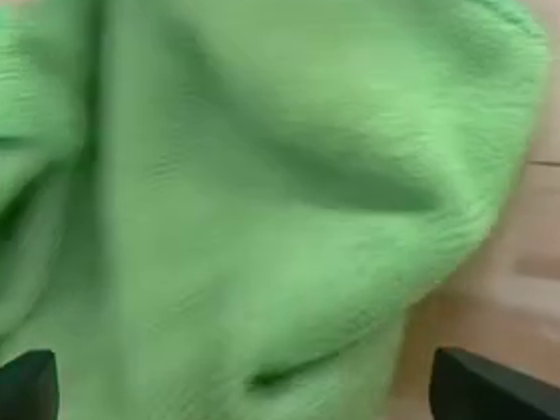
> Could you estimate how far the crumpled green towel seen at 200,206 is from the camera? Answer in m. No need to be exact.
0.14
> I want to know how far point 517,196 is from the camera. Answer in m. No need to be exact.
0.15
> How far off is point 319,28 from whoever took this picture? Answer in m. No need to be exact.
0.13
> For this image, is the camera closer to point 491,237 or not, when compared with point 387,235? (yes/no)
No.
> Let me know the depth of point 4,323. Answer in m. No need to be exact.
0.17
